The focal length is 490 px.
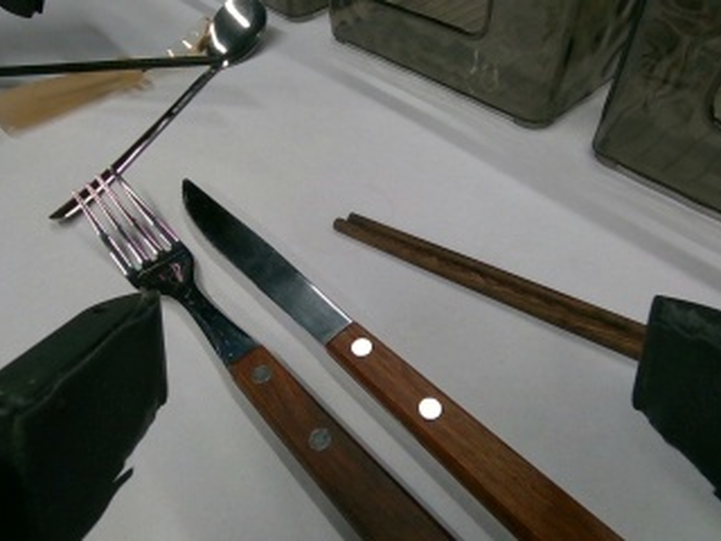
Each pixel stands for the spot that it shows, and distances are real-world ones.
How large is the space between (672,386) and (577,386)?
61 millimetres

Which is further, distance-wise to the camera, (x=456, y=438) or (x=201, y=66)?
(x=201, y=66)

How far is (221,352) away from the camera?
149 mm

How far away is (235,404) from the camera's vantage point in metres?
0.14

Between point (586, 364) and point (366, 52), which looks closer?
point (586, 364)

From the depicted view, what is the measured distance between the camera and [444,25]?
0.22 m

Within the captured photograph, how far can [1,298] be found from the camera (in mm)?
180

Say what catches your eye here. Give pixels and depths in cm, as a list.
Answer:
- knife [323,327]: 15.3 cm
- fork [210,314]: 16.1 cm

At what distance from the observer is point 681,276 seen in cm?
16.1

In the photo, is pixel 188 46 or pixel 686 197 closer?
pixel 686 197

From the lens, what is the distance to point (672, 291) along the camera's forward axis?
15.7 centimetres

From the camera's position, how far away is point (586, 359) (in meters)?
0.14

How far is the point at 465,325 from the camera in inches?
6.11

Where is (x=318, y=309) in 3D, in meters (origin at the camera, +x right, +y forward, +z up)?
(-0.014, 0.159, -0.013)

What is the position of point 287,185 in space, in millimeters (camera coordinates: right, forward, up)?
(-31, 207, 36)

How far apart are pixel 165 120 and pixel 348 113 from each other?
0.10 m

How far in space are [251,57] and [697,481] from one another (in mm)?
282

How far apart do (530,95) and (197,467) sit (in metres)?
0.19
